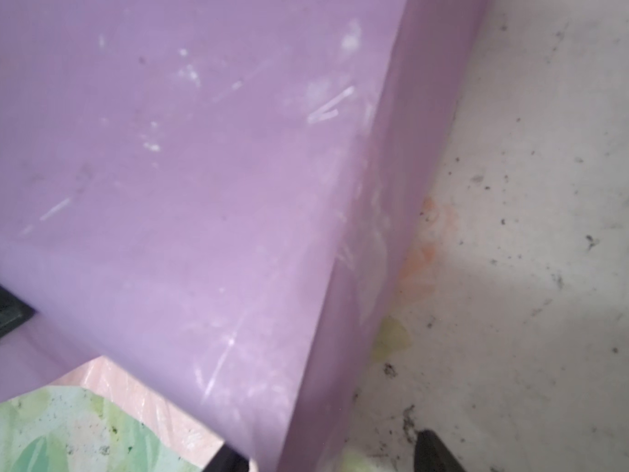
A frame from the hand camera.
Relative to my fingers, the lilac paper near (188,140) is on my left.
Along the gripper's pointing direction, the lilac paper lies ahead of the fingertips by 9 millimeters.
